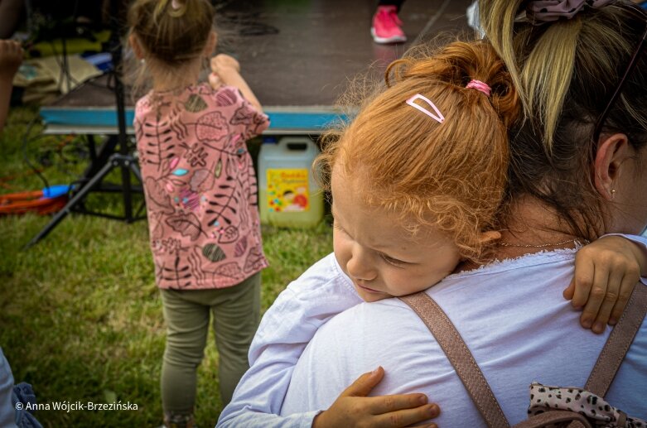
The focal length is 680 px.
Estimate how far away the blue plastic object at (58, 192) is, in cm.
453.5
